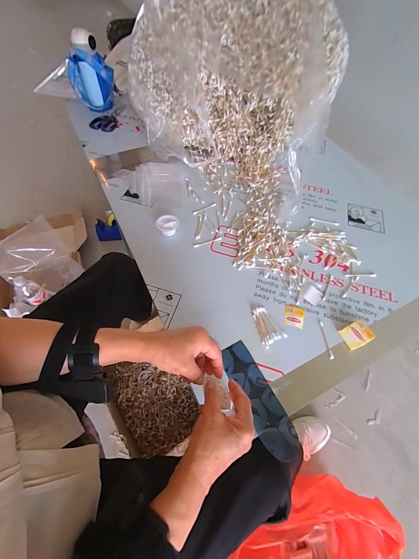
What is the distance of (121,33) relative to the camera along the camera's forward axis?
950 mm

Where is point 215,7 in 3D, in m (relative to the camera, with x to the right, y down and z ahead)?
(0.011, -0.651, 0.586)

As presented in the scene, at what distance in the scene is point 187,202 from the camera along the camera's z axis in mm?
659

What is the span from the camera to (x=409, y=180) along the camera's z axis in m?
1.23

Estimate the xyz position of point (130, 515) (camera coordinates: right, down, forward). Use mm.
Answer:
(-82, 242, 238)

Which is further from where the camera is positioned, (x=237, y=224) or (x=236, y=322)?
(x=237, y=224)

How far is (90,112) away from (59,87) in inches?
8.45

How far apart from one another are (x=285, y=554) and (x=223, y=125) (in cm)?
114.7

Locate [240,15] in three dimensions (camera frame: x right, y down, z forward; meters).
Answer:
(0.071, -0.619, 0.576)

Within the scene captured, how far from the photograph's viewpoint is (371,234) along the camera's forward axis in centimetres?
64.3

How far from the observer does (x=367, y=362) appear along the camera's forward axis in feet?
1.53

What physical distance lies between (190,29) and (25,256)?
0.94m

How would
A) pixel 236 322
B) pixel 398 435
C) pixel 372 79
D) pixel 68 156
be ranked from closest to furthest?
pixel 236 322 → pixel 398 435 → pixel 372 79 → pixel 68 156

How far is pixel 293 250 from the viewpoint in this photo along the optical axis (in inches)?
23.25

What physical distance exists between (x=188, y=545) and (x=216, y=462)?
13.1cm

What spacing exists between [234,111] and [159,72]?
224 millimetres

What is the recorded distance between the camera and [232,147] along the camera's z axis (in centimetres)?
73.9

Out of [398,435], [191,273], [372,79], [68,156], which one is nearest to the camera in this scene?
[191,273]

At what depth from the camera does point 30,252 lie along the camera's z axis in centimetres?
93.4

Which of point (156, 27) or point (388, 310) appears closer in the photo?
point (388, 310)

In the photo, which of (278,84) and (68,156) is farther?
(68,156)

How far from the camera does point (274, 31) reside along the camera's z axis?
0.57 meters

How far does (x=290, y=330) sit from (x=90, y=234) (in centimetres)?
101.6
